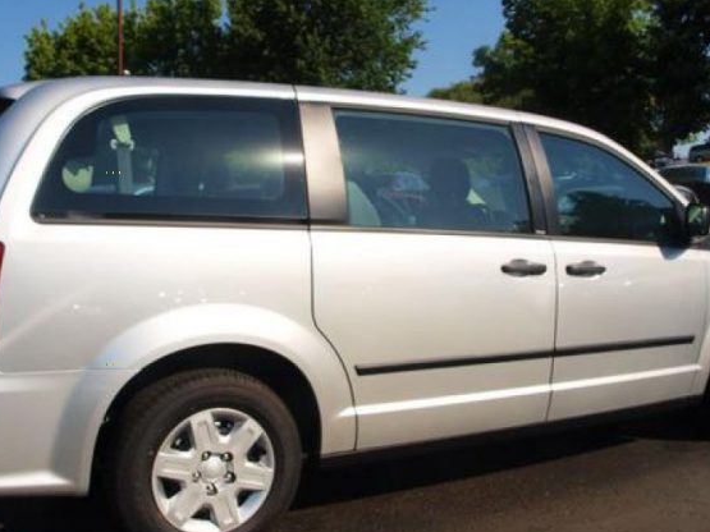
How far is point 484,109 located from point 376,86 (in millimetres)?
20243

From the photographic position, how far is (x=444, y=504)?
402 cm

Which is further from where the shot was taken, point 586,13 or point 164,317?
point 586,13

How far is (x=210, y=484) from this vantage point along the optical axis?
3.33m

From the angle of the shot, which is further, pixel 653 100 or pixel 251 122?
pixel 653 100

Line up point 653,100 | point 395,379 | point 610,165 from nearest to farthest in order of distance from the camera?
point 395,379, point 610,165, point 653,100

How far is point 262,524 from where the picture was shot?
11.3ft

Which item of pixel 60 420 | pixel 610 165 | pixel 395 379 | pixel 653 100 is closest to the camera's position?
pixel 60 420

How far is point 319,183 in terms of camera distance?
3.58m

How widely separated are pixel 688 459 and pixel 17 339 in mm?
3356

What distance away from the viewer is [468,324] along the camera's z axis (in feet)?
12.4

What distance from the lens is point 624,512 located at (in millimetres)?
3935

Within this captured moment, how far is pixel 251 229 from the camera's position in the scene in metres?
3.39

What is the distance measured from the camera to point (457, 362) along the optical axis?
12.4 ft

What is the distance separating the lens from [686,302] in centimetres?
456

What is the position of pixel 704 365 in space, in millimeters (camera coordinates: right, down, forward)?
(1808, 513, 4725)

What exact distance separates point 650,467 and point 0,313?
318 cm

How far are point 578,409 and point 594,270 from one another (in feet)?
2.13

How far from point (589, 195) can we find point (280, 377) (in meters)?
1.81

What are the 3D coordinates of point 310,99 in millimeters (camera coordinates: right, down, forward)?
(-179, -669, 3712)

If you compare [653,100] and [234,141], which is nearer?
[234,141]

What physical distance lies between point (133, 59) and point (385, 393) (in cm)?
2951

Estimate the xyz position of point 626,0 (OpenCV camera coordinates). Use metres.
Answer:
(6.97, -6.81, 23.80)
